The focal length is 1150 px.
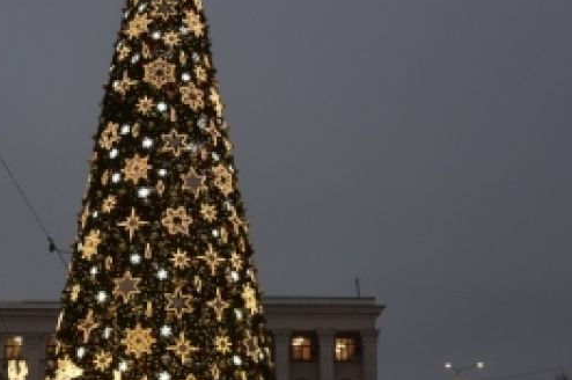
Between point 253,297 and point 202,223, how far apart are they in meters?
2.04

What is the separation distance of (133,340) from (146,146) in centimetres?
393

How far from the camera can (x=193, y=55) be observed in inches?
951

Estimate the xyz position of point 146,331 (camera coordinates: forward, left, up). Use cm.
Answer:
(2262, 276, -281)

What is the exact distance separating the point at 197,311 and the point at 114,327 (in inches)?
66.7

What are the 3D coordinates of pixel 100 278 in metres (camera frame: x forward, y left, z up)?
(22.90, 3.74, -1.78)

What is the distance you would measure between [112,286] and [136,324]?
2.99 feet

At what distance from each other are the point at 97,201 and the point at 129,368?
3.49 m

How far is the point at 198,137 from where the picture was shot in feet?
77.9

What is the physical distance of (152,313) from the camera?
22.7 m

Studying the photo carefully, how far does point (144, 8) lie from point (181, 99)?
215cm

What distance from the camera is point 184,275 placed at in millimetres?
22970

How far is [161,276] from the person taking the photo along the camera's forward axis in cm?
2285

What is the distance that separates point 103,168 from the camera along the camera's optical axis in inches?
927

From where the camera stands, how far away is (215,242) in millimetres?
23387

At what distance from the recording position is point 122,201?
23.1 meters

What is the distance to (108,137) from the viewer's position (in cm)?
2368

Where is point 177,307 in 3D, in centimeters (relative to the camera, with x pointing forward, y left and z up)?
(2291, 217, -235)
